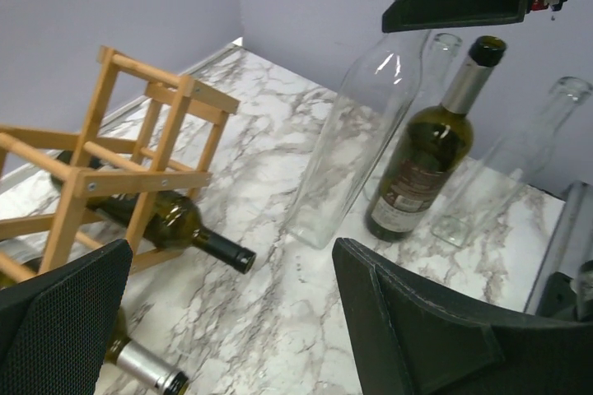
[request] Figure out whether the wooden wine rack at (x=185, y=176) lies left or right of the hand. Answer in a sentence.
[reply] Compared with the jaws, the wooden wine rack at (x=185, y=176) is off to the left.
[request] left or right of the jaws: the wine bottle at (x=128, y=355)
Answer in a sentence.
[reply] To reach the wine bottle at (x=128, y=355), the hand has to go left.
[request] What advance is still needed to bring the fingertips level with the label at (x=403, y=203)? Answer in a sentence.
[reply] Measured along the approach axis, the fingertips are short of the label at (x=403, y=203) by 204 mm.
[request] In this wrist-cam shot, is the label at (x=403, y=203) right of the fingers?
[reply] yes
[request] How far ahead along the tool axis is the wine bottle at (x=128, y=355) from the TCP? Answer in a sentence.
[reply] The wine bottle at (x=128, y=355) lies ahead of the gripper tips, along the gripper axis, by 24 mm.
